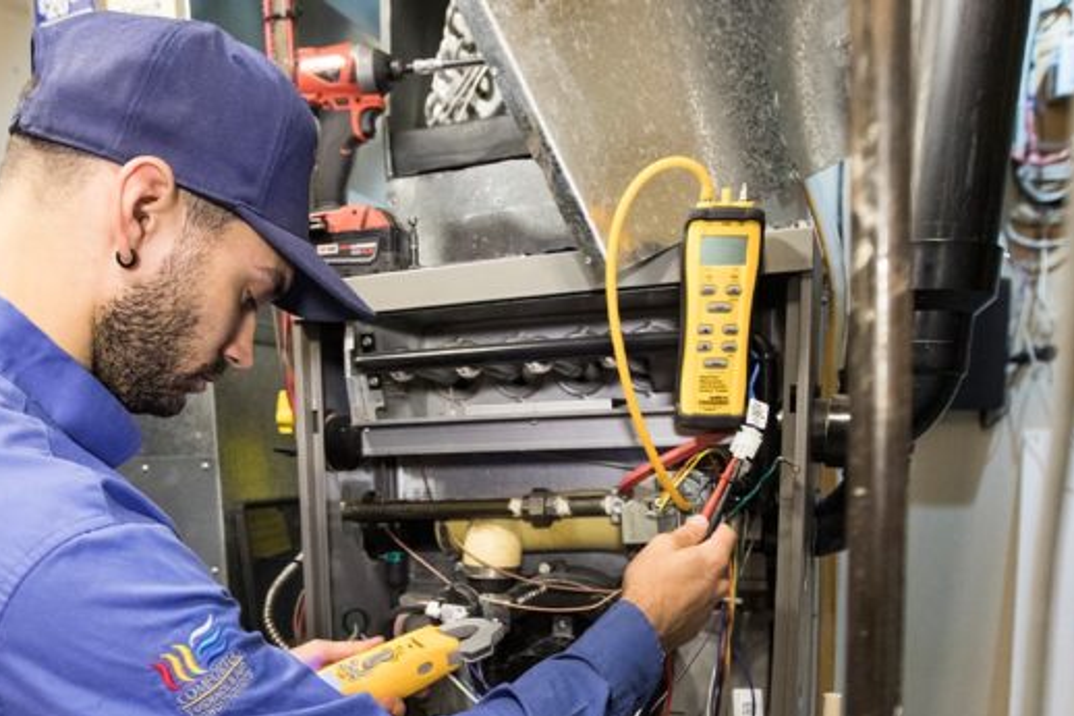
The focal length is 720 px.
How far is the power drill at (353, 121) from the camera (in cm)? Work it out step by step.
Opposite edges: (357, 42), (357, 269)
Physical span ≈ 35.2 cm
Apparent span = 269 − 42 = 227 px
Depth = focal length × physical span ÷ apparent span = 720 × 35.2 ÷ 227 = 111.6 cm
